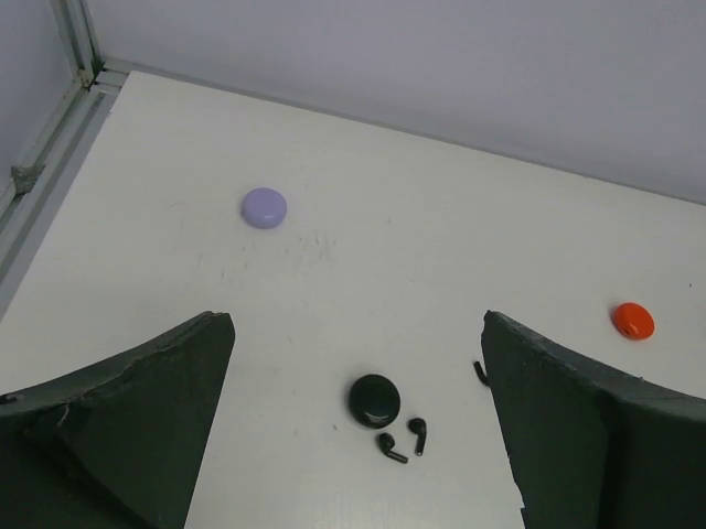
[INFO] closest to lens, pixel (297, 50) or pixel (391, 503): pixel (391, 503)
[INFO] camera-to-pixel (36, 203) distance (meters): 0.446
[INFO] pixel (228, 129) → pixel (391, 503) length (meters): 0.457
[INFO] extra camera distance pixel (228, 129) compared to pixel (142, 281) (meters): 0.136
